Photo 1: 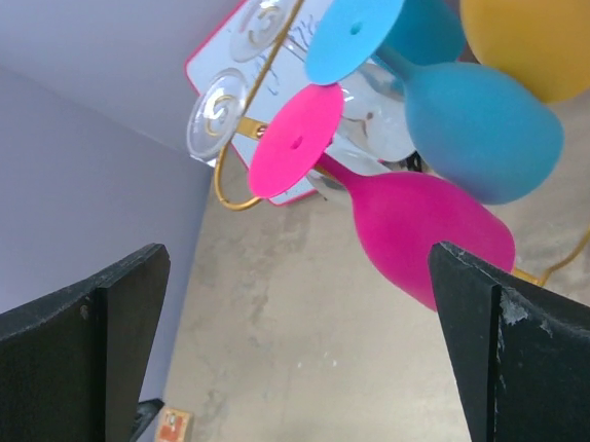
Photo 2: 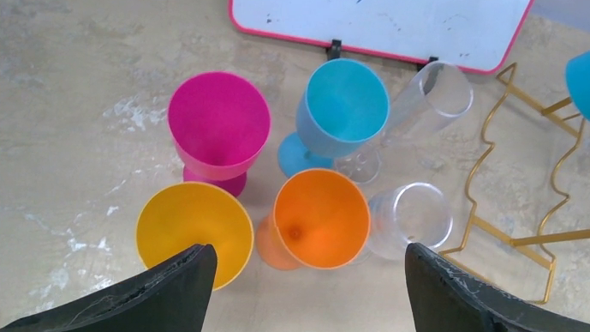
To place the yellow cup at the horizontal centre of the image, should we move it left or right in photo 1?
Left.

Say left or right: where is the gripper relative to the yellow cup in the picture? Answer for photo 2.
Right.

